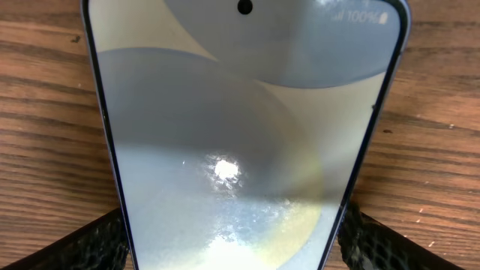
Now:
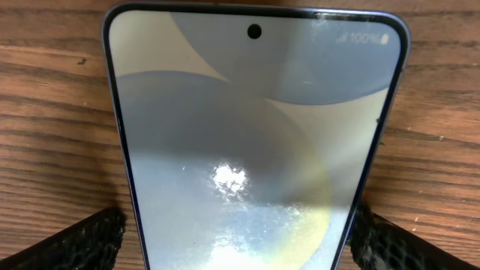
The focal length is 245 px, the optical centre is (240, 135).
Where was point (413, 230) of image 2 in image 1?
[417, 222]
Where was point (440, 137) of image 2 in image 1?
[450, 125]
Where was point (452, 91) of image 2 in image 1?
[466, 77]
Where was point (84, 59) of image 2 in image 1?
[78, 37]
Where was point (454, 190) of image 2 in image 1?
[462, 181]
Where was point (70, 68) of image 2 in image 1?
[63, 46]
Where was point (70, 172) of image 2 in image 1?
[64, 157]
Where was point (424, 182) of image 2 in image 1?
[430, 172]
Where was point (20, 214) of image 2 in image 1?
[13, 201]
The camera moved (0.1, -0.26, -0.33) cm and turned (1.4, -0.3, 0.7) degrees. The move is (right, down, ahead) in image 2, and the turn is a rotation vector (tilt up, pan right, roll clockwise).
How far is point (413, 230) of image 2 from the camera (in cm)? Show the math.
In image 1: (417, 222)
Lens distortion: small
With the camera's turn undone = (417, 222) rotated by (-1.4, 0.3, -0.7) degrees = (422, 227)
Shift in x = 422 - 413 = 9 px, too small to triangulate
Depth ~ 9.7 cm
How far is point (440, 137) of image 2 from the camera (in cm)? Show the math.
In image 1: (450, 125)
Lens distortion: small
With the camera's turn undone = (450, 125) rotated by (-1.4, 0.3, -0.7) degrees = (452, 128)
Shift in x = 452 - 440 = 12 px
Pixels from centre = 452 - 240 = 212 px
Depth = (focal length * move right - pixels from centre * move ahead) / shift = (245 * 0.1 - 212 * (-0.33)) / 12 = (24.5 - (-69.96)) / 12 = 94.46 / 12 = 7.9 cm
